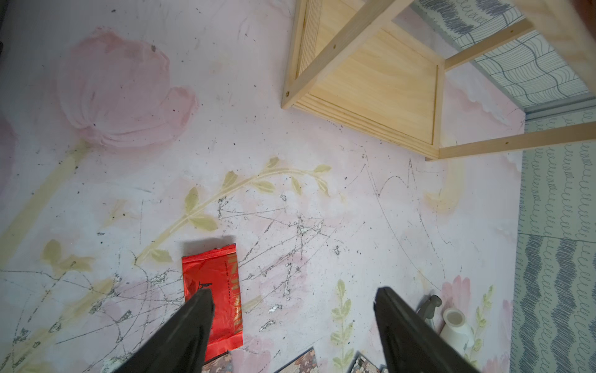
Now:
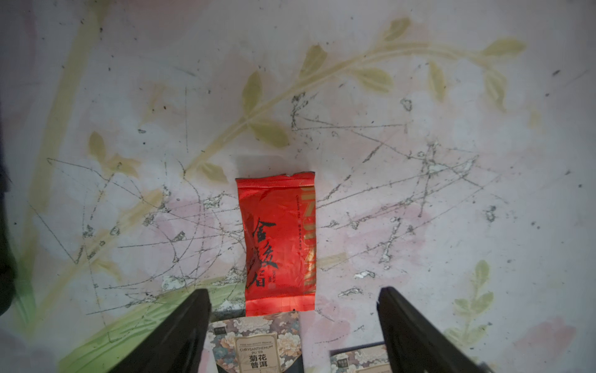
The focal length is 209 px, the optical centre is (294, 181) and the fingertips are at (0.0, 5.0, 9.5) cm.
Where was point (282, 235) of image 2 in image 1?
[216, 290]
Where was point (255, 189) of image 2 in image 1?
[195, 261]
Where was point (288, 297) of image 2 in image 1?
[222, 340]
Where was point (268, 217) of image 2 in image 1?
[205, 279]
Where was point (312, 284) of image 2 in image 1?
[239, 324]
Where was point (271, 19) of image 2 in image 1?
[204, 159]
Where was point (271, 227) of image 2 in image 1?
[209, 286]
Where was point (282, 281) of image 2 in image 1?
[218, 326]
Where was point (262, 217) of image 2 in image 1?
[201, 280]
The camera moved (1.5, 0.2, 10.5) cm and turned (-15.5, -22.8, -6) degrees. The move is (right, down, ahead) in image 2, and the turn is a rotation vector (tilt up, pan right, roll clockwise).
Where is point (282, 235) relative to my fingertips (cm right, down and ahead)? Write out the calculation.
In image 1: (216, 290)
Lens distortion: small, but non-square pixels can throw off triangulation
Depth by eye ≈ 14.6 cm
Right of the camera ≈ -0.8 cm
Down from the camera ≈ 3.5 cm
Offset = (right, down, depth) − fingertips = (-0.8, 3.5, 14.6) − (0.0, 5.0, 9.5) = (-0.8, -1.5, 5.1) cm
Between the fingers? no
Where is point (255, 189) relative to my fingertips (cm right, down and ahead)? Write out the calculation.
In image 1: (195, 261)
Lens distortion: small
With the camera's turn undone = (195, 261) rotated by (15.5, 22.8, 6) degrees = (284, 191)
Parallax in x = 284 − 255 = 29 px
Pixels from centre = 284 − 294 = -10 px
Depth = (focal length × move right − pixels from centre × move ahead) ÷ parallax = (209 × 1.5 − (-10) × 10.5) ÷ 29 = (313.5 − (-105)) ÷ 29 = 418.5 ÷ 29 = 14.4 cm
Right of the camera = (x − centre x) × depth ÷ focal length = (255 − 294) × 14.4 ÷ 209 = -2.7 cm
Down from the camera = (y − centre y) × depth ÷ focal length = (189 − 181) × 14.4 ÷ 209 = 0.6 cm
Offset = (right, down, depth) − fingertips = (-2.7, 0.6, 14.4) − (0.0, 5.0, 9.5) = (-2.7, -4.4, 4.9) cm
Between the fingers? no
